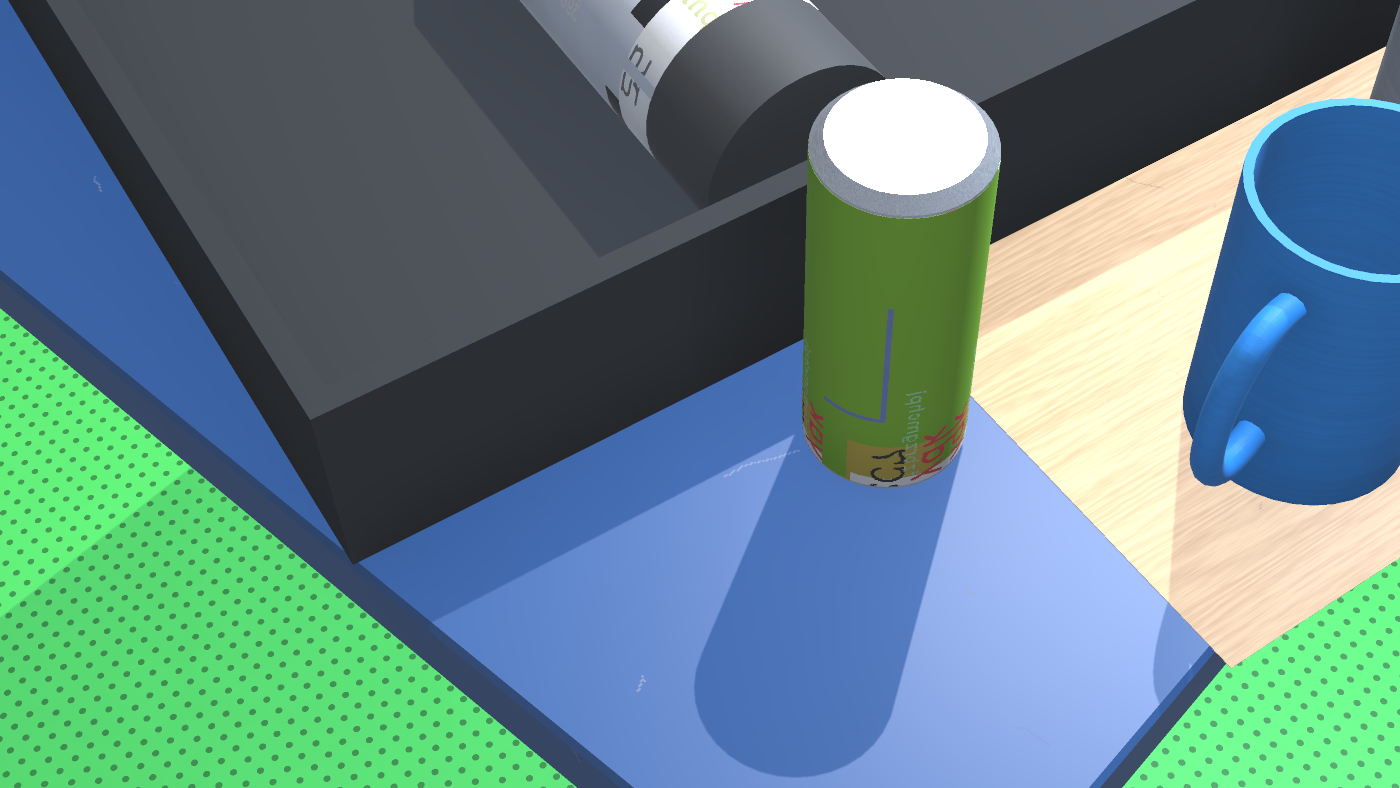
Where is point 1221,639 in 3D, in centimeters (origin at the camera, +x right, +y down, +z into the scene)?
(15.7, 7.4, 60.6)

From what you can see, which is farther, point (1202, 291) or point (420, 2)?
point (420, 2)

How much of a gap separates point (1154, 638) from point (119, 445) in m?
1.191

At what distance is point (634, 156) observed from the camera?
73.4 cm

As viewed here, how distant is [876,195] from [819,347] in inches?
2.94

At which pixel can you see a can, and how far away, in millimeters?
(895, 277), 559 millimeters

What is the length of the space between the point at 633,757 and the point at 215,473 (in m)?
0.185

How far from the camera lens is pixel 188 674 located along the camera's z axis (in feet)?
4.917

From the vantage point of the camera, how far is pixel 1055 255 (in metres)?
0.703

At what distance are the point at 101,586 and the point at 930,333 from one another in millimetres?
1114

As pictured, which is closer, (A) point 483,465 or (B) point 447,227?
(A) point 483,465

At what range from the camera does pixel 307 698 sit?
148.4 cm

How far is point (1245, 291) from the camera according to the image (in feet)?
1.928

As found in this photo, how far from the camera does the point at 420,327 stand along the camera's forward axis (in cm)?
68.6

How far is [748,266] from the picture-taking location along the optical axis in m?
0.637

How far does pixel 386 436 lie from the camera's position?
0.596m

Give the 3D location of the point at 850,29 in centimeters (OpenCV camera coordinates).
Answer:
(5.8, -14.0, 77.3)

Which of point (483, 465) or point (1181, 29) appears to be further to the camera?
point (1181, 29)
